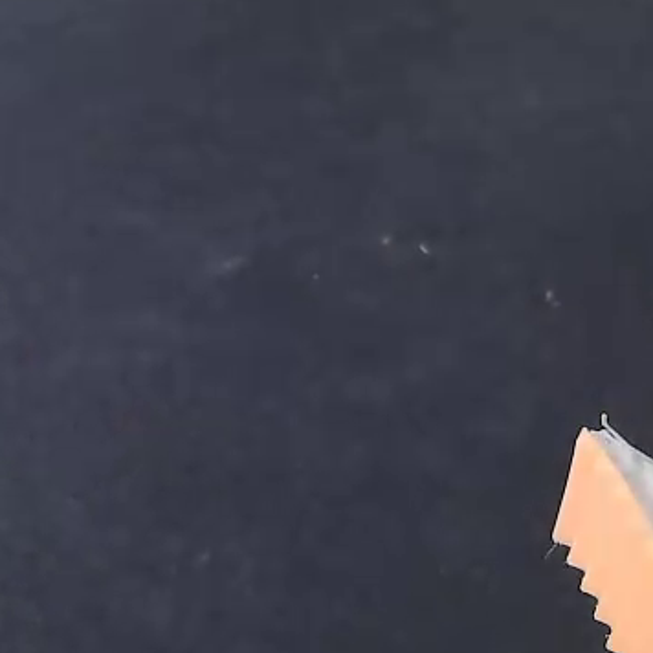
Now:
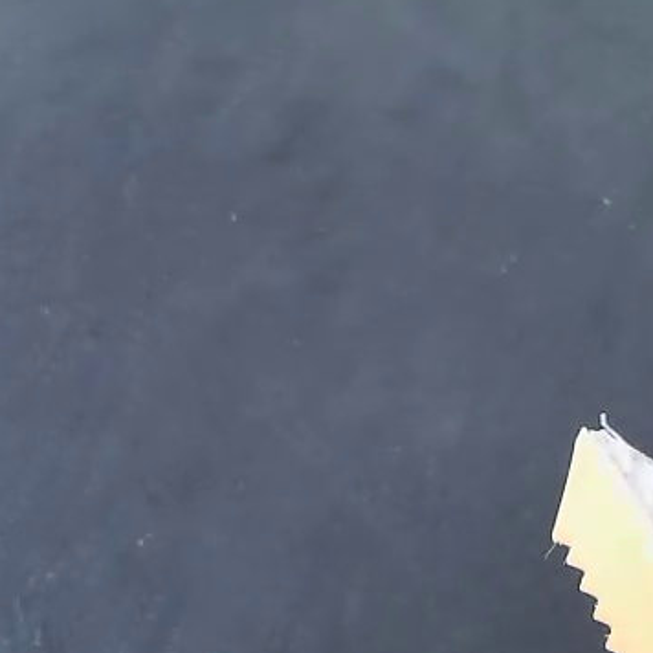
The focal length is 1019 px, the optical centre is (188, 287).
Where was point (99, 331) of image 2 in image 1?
[307, 42]
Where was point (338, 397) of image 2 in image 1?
[464, 82]
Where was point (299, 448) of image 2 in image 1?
[441, 108]
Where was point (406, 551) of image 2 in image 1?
[516, 170]
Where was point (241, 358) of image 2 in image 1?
[399, 58]
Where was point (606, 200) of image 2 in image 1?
out of view
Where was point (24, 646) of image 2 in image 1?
[264, 215]
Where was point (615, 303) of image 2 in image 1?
[651, 47]
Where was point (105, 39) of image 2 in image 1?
out of view
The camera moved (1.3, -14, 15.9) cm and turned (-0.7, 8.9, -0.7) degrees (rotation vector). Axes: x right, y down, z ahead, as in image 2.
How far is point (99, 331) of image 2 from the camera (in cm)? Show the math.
Match in image 1: (307, 42)
Lens distortion: too large to triangulate
Depth ≈ 32.8 cm
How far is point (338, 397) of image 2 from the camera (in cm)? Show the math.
Match in image 1: (464, 82)
Lens distortion: too large to triangulate
Depth ≈ 32.6 cm
